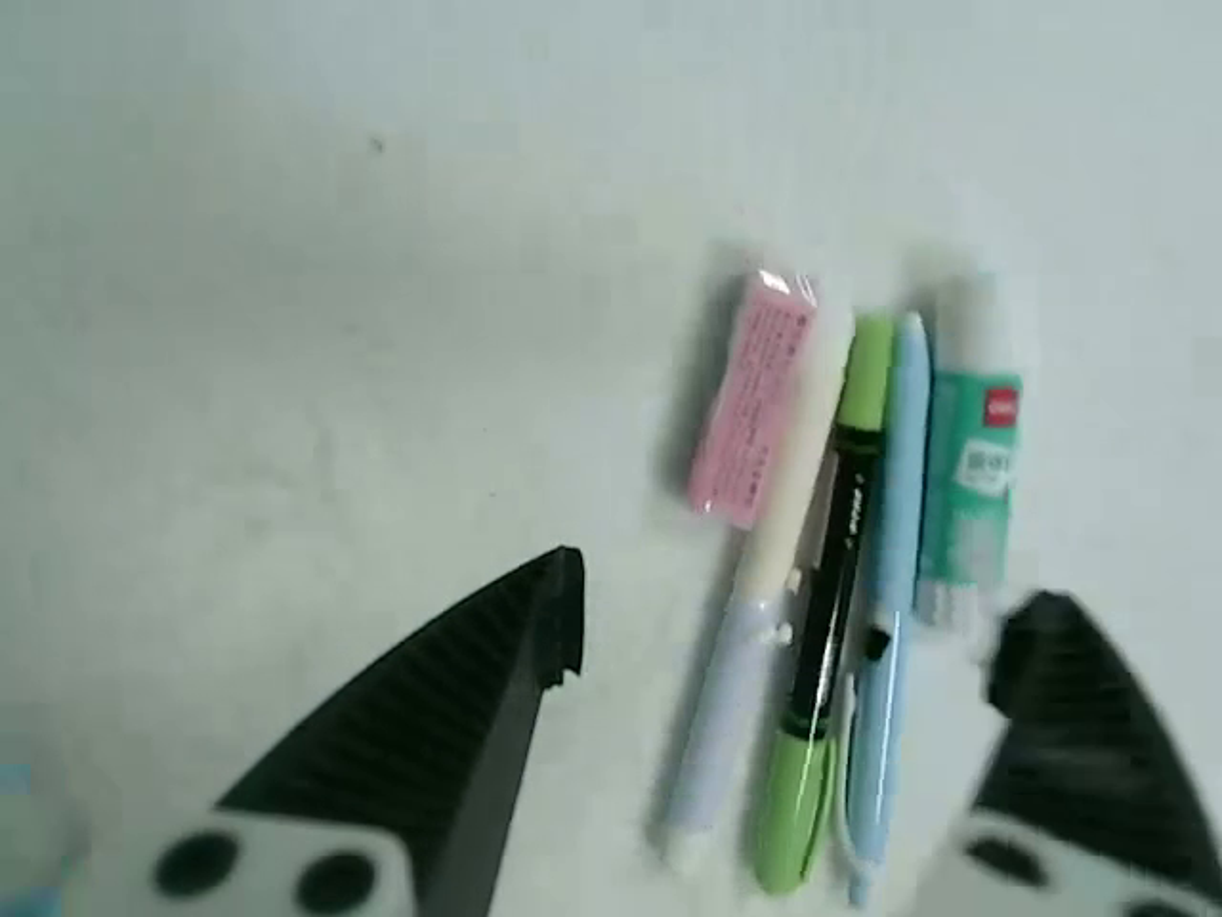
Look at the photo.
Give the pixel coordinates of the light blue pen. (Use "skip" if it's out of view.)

[883, 612]

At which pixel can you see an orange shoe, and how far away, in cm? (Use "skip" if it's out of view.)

skip

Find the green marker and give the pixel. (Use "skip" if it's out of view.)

[831, 612]

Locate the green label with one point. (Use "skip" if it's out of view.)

[974, 480]

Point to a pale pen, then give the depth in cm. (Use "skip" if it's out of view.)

[736, 709], 23 centimeters

